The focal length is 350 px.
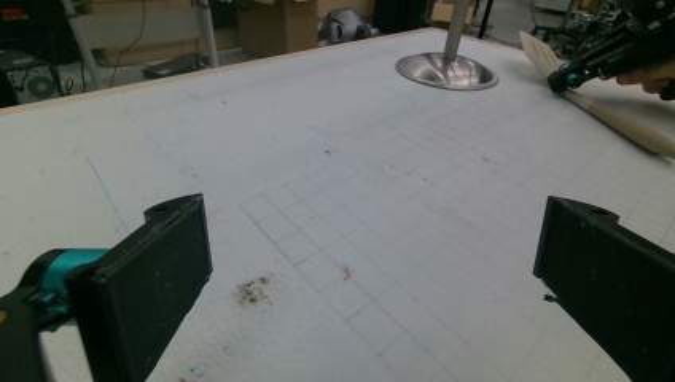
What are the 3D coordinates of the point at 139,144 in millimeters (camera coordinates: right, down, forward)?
(-183, -43, 316)

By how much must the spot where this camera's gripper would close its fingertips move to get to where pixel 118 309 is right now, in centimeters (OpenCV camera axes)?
(-4.5, 1.2, -5.8)

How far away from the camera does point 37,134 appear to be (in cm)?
32.0

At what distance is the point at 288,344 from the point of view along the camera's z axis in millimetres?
173

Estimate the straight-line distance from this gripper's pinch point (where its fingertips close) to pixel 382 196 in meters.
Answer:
0.160

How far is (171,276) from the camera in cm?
7.2

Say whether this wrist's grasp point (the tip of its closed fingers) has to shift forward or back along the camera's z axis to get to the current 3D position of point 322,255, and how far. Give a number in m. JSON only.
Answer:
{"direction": "forward", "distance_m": 0.107}

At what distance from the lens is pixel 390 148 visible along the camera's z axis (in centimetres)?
32.9

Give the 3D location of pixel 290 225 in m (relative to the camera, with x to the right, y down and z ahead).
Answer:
(-0.033, 0.024, 0.241)

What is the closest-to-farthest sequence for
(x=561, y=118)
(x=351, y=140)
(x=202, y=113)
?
(x=351, y=140) < (x=202, y=113) < (x=561, y=118)

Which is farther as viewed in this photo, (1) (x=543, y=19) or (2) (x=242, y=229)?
(1) (x=543, y=19)

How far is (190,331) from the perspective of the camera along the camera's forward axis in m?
0.176

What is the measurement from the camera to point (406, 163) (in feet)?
1.023

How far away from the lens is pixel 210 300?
7.51 inches

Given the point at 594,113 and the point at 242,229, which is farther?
the point at 594,113

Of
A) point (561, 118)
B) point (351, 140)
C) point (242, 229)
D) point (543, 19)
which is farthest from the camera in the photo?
point (543, 19)

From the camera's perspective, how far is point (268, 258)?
0.217 m

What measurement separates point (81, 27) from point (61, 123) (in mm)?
1588

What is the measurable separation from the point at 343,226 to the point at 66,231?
0.603ft

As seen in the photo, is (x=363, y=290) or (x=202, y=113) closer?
(x=363, y=290)

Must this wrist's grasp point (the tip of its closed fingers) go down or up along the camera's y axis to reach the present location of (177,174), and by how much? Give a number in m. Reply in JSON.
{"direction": "up", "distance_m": 0.021}

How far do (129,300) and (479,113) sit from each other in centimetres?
41.5

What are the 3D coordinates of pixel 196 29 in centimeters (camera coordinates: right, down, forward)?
(-75.9, -86.9, 184.7)

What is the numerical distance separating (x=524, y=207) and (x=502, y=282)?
0.281ft

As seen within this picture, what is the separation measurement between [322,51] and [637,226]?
0.472 meters

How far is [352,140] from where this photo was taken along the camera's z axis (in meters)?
0.338

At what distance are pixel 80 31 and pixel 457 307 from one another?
1.948m
